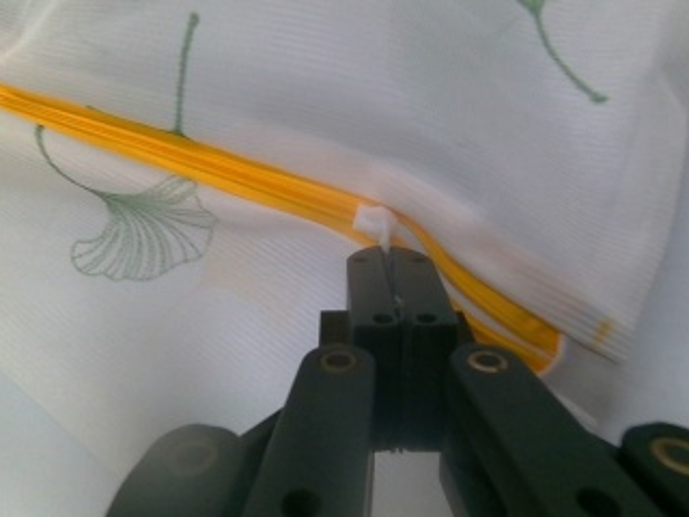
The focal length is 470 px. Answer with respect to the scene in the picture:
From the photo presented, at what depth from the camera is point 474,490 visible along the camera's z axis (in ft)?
0.218

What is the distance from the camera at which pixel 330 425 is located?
58mm

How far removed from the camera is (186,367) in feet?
0.475

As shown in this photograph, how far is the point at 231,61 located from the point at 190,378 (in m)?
0.095

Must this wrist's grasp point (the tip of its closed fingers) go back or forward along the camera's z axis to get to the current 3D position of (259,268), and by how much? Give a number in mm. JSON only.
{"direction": "forward", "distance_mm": 24}

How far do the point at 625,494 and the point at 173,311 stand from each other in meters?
0.131

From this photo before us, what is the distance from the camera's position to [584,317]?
0.309ft

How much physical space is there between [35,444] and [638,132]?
212mm

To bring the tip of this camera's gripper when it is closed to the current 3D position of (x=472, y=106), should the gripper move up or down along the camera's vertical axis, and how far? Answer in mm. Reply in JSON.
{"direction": "up", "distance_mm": 42}

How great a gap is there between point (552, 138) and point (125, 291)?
0.137 m

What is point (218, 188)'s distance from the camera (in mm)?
139

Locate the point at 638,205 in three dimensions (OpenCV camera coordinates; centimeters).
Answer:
(5.8, -1.0, 9.2)

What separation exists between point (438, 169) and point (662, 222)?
49 millimetres

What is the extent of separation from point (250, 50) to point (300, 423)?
0.356 ft

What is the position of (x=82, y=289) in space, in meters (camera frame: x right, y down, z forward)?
(-0.092, 0.011, 0.164)

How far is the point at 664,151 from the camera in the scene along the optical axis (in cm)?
11.2

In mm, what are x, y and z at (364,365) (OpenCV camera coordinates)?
(3, 16, 70)

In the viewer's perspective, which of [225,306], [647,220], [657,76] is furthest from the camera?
[225,306]

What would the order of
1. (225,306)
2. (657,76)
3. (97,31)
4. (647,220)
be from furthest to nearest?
(97,31)
(225,306)
(657,76)
(647,220)

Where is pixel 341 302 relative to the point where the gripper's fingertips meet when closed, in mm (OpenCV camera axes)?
(-10, 5, 11)

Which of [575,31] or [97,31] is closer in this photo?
[575,31]

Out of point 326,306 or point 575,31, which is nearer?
point 575,31

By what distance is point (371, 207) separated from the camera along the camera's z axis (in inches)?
4.77

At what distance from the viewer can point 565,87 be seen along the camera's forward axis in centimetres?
9.7

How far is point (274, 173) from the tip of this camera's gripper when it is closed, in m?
0.048

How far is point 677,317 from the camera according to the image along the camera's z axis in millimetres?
110

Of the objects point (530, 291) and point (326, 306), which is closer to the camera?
point (530, 291)
